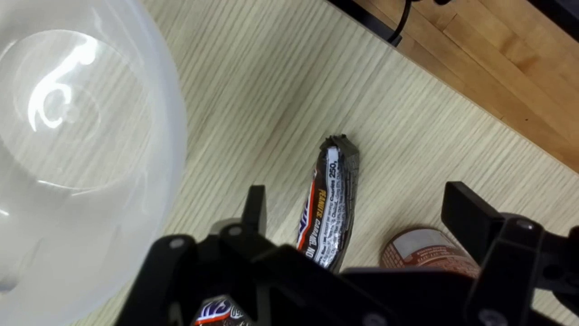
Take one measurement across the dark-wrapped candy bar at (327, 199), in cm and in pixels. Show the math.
Actual span: about 3.1 cm
Edge pixels: (308, 195), (354, 207)
Apparent span = sqrt((354 - 308)^2 + (207 - 195)^2) = 48 px
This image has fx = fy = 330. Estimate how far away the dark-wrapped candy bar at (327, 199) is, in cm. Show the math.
Distance from the camera = focal length * actual span / apparent span = 330 * 3.1 / 48 = 21.3 cm
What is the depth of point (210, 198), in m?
0.233
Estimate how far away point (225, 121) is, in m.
0.221
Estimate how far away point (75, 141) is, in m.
0.224
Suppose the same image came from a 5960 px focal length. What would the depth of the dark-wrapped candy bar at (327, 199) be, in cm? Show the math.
Distance from the camera = focal length * actual span / apparent span = 5960 * 3.1 / 48 = 384.9 cm
